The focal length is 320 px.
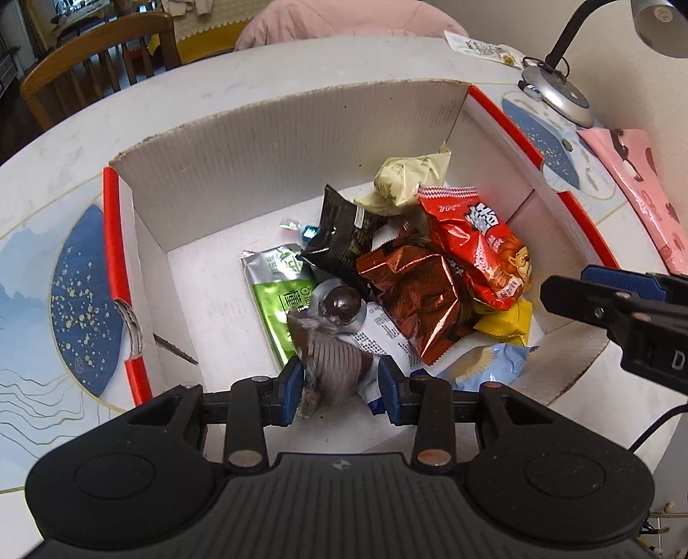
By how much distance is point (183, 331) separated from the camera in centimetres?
20.1

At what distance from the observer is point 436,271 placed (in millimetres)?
193

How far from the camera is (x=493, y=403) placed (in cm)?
8.1

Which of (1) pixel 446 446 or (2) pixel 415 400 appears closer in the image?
(1) pixel 446 446

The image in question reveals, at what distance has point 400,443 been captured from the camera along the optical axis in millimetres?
201

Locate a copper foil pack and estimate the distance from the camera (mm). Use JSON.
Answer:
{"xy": [422, 297], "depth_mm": 200}

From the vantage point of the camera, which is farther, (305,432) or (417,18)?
(417,18)

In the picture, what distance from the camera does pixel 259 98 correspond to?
1.077ft

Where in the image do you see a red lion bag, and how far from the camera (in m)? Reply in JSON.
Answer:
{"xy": [482, 241], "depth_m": 0.190}

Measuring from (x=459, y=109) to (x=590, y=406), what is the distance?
30.3 centimetres

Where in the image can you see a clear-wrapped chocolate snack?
(333, 340)

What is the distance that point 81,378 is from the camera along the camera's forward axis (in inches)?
7.41

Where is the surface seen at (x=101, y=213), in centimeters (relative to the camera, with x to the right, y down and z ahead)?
(-23.4, -7.2, 24.6)

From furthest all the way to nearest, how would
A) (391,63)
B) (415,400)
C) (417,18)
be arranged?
(417,18) > (391,63) > (415,400)

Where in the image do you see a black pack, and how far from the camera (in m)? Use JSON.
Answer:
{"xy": [344, 232], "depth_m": 0.215}

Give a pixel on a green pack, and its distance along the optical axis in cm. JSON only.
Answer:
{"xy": [279, 297], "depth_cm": 21.1}

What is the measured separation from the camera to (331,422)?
0.202m

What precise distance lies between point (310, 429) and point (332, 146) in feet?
0.663

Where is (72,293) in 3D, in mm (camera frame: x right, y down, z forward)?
(-238, 5, 213)

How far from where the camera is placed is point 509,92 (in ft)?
1.368

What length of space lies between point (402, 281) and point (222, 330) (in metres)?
0.129

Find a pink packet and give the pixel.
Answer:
(645,189)

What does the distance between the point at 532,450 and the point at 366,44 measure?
1.848ft
